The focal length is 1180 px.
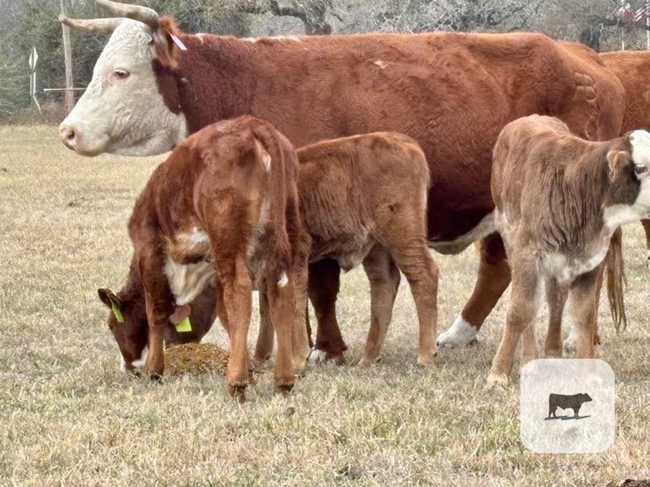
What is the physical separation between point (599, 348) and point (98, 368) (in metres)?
3.08

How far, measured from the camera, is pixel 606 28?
3958 cm

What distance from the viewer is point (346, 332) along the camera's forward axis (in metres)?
8.59

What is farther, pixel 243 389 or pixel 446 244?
pixel 446 244

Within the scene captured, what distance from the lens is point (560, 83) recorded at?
7570 mm

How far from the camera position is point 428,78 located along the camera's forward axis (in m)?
7.46

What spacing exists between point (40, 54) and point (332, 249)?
4155 cm

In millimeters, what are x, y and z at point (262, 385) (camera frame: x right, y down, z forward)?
(-320, 730, 6061)

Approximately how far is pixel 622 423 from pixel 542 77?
3.13 m

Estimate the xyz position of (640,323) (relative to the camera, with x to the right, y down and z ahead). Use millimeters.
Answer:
(2255, 574, 8456)

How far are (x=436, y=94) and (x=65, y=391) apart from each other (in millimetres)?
2958

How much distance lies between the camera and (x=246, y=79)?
7.23 m

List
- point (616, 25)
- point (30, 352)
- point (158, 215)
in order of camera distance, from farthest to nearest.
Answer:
point (616, 25)
point (30, 352)
point (158, 215)

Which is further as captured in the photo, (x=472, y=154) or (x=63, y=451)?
(x=472, y=154)

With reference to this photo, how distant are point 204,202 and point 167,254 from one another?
0.70 metres

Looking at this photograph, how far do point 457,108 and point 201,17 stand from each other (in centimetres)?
3334

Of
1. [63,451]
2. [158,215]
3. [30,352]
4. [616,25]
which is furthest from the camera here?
[616,25]

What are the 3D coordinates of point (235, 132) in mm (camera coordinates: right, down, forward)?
(-439, -546, 5832)

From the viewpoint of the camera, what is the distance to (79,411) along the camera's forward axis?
570cm

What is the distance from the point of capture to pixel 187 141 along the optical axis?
609 cm

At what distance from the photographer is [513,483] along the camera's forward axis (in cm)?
425

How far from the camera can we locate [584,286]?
6.15m

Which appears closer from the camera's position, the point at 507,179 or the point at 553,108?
the point at 507,179
